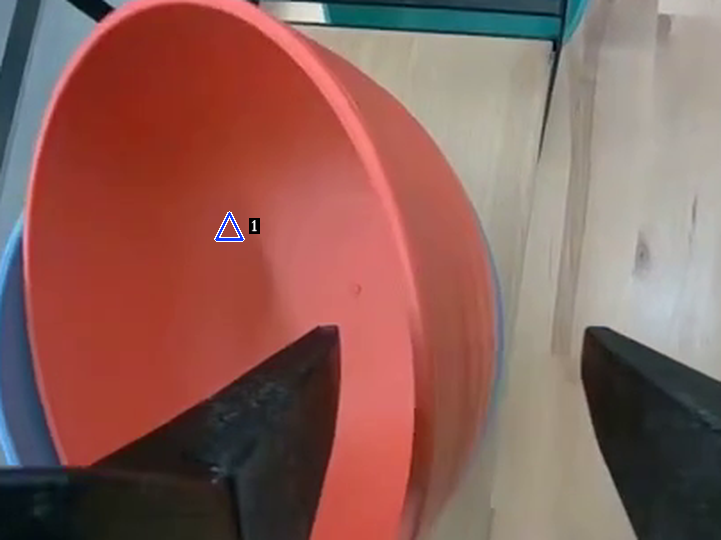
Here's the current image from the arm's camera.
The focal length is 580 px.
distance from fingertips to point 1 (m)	0.109
